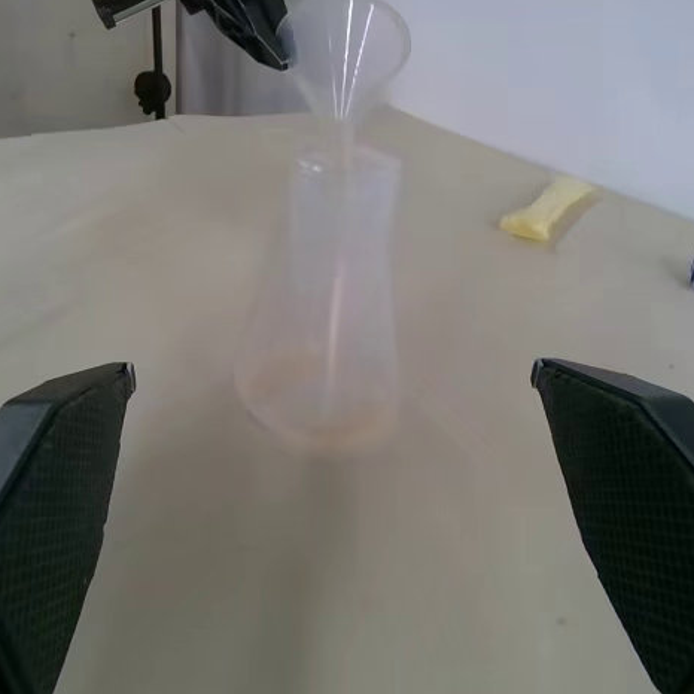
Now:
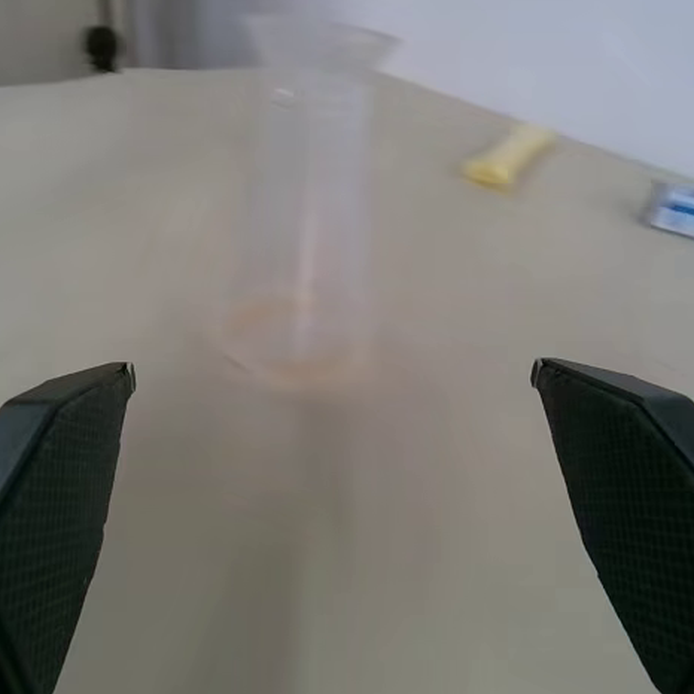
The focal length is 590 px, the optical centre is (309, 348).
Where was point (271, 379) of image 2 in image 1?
[292, 442]
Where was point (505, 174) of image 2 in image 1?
[543, 230]
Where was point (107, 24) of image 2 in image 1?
[157, 70]
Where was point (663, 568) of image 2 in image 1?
on the gripper
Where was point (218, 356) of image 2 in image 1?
[240, 416]
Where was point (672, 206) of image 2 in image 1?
out of view
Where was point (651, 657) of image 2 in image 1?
on the gripper
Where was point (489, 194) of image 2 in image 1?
[525, 250]
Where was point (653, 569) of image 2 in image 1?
on the gripper
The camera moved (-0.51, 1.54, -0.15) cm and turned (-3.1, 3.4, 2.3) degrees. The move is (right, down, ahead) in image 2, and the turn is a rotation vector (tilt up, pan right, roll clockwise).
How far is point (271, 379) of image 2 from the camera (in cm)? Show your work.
In image 1: (292, 442)
Lens distortion: small
With the camera's turn undone = (292, 442) rotated by (3.1, -3.4, -2.3) degrees = (260, 411)
Disparity in y = 411 − 379 = 32 px
Pixels from centre = 411 − 348 = 63 px
Depth = (focal length × move down − pixels from centre × move ahead) / disparity = (590 × 1.54 − 63 × (-0.15)) / 32 = (908.6 − (-9.45)) / 32 = 918.05 / 32 = 28.7 cm
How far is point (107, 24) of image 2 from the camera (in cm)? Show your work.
In image 1: (157, 70)
Lens distortion: small
With the camera's turn undone = (157, 70) rotated by (3.1, -3.4, -2.3) degrees = (102, 32)
Disparity in y = 32 − 24 = 8 px, too small to triangulate
Estimated depth ≈ 85.4 cm
